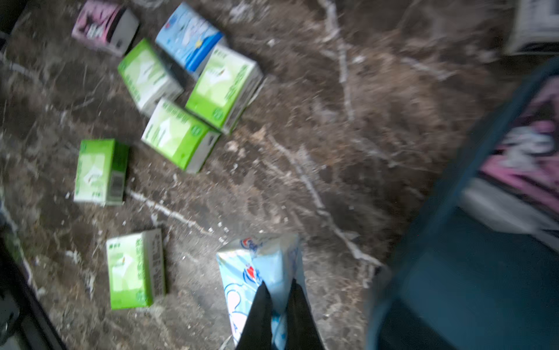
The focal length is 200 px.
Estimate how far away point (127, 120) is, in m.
0.273
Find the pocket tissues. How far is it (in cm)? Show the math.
Position in the image: (223, 87)
Edges: (204, 120), (244, 56)
Size in pixels = √((244 - 204)² + (120 - 56)²) = 75 px
Real size ≈ 7.6 cm
Distance from the camera = focal length × real size / size in pixels = 200 × 7.6 / 75 = 20.3 cm
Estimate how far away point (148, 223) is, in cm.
24.9
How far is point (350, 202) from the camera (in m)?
0.194
